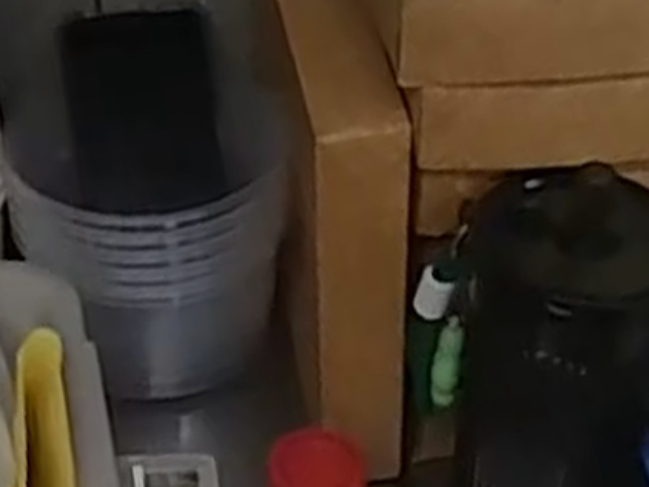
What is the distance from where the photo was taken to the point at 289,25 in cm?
56.4

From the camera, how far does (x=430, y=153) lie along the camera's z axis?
0.490 m

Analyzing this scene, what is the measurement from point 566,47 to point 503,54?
0.089 feet

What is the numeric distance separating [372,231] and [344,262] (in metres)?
0.019

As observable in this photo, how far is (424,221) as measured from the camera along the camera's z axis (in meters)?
0.521

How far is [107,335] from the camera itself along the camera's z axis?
67.2cm

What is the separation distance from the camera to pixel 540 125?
0.488 metres

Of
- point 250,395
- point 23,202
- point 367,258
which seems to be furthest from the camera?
point 250,395

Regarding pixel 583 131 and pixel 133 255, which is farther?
pixel 133 255

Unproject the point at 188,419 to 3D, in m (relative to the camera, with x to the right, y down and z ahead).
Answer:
(-0.077, 0.100, 0.707)

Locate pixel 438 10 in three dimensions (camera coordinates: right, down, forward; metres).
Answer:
(0.043, -0.087, 0.456)

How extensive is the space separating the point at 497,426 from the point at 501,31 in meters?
0.178

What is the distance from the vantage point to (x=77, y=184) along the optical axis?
666 mm

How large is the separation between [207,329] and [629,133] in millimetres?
260

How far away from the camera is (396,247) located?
1.720ft

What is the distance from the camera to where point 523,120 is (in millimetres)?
484

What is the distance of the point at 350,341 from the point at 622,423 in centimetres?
12.3

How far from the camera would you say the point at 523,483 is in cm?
55.6

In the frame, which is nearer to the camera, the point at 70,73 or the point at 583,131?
the point at 583,131

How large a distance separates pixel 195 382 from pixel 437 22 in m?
0.300

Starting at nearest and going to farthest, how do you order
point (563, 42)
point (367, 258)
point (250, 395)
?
point (563, 42), point (367, 258), point (250, 395)

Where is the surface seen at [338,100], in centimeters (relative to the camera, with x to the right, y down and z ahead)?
(0.6, -5.9, 50.7)

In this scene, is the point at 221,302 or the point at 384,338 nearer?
the point at 384,338
